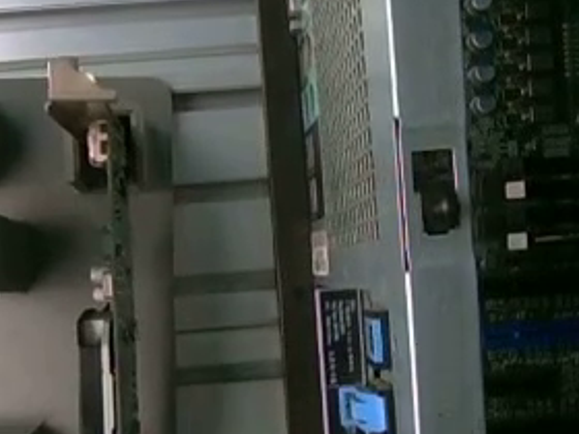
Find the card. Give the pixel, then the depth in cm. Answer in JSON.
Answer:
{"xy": [104, 424], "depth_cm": 26.8}

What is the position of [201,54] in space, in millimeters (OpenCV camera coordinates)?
(-39, -69, 362)

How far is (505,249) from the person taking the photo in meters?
0.347

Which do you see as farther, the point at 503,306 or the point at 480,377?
the point at 503,306

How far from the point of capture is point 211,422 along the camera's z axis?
0.351 m

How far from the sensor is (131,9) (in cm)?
36.1

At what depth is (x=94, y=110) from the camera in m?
0.251

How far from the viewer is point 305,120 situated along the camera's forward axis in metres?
0.341

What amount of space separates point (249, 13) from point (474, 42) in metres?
0.095

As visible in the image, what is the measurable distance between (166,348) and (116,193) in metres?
0.093

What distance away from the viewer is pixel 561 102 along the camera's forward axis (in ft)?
1.164

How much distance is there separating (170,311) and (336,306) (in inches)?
2.79

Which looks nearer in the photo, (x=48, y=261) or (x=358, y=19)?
(x=358, y=19)

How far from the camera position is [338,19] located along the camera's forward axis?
260mm

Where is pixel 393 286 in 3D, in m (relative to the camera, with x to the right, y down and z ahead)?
(0.026, 0.017, 0.204)

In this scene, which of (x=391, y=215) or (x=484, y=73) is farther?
(x=484, y=73)

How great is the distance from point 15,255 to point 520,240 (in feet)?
0.655

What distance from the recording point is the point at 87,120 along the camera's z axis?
267 millimetres
